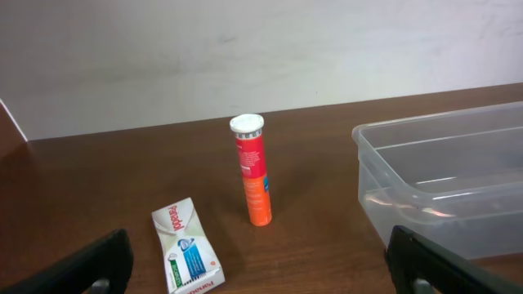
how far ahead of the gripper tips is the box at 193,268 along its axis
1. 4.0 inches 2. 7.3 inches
1

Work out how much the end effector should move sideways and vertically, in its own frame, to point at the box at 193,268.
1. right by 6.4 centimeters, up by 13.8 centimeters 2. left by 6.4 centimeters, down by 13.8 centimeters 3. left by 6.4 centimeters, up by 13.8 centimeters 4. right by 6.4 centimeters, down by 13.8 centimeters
2

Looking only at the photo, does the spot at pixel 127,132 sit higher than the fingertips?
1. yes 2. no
1

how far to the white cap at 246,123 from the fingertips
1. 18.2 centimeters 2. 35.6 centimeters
1

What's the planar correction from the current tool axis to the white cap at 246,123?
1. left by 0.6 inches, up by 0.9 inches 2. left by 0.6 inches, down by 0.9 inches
2

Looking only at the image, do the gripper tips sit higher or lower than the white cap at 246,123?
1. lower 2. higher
1

